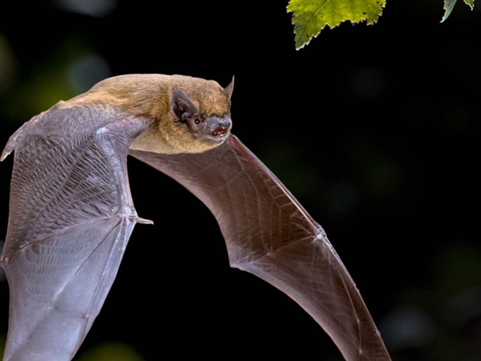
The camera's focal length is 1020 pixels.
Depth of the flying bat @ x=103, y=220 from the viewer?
249 millimetres

